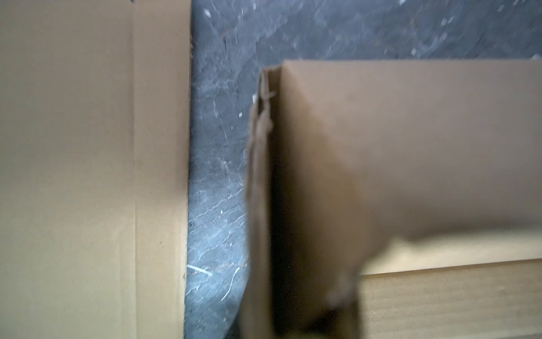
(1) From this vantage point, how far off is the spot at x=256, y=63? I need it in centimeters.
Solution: 14.9 centimeters
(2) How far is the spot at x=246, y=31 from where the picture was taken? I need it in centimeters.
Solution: 14.7 centimeters
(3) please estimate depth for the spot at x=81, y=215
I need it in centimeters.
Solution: 15.4 centimeters
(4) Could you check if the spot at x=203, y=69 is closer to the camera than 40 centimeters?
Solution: yep
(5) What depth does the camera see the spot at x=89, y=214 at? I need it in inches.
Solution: 6.1 inches
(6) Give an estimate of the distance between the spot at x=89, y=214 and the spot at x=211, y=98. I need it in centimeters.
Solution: 13.3 centimeters
